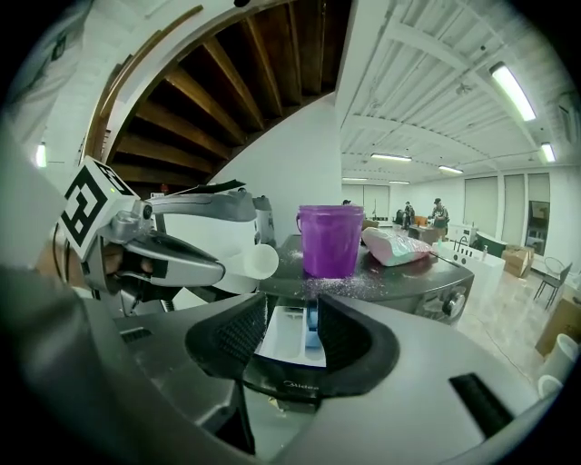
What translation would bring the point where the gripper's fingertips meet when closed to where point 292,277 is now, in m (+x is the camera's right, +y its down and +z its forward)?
(0.011, 0.063, 0.206)

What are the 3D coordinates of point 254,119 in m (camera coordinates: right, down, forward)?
(-0.383, -1.148, 1.203)

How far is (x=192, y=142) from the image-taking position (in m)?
0.951

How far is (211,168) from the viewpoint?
5.088 ft

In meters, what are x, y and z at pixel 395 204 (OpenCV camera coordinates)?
(3.638, -0.813, 4.084)

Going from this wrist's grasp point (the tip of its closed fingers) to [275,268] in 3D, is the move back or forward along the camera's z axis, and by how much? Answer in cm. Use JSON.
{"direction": "forward", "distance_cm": 7.9}

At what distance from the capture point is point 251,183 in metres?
1.623

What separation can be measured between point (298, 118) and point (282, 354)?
1984 millimetres

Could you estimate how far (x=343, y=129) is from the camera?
7.056ft

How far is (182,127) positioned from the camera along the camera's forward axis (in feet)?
2.571

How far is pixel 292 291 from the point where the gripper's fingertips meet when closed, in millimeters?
170

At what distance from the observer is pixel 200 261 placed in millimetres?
129

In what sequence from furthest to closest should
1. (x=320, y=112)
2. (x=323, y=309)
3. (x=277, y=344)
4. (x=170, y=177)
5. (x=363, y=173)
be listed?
(x=363, y=173) > (x=320, y=112) > (x=170, y=177) > (x=277, y=344) > (x=323, y=309)

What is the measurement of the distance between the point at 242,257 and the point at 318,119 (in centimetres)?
189.9

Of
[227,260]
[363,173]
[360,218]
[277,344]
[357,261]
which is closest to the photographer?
[227,260]

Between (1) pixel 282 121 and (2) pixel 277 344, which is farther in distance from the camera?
(1) pixel 282 121

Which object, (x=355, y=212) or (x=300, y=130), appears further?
(x=300, y=130)

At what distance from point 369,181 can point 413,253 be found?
14.866 ft

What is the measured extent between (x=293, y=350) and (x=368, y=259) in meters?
0.335

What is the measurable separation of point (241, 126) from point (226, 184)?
49.24 inches

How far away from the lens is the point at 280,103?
1254 millimetres

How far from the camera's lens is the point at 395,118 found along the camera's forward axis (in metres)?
1.694

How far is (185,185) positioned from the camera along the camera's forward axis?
4.607 ft

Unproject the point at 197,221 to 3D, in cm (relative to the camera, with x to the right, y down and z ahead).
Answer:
(-29.5, -2.2, 38.5)

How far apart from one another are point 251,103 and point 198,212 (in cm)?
129.0

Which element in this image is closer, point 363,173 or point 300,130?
point 300,130

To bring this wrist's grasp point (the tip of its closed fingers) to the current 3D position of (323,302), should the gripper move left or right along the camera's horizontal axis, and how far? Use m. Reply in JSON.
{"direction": "right", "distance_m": 0.030}
